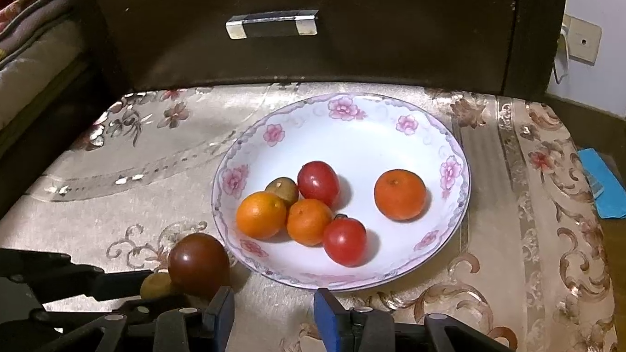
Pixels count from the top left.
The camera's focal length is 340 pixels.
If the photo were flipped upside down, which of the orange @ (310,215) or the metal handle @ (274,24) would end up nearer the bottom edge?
the metal handle
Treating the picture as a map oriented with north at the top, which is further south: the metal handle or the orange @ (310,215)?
the orange
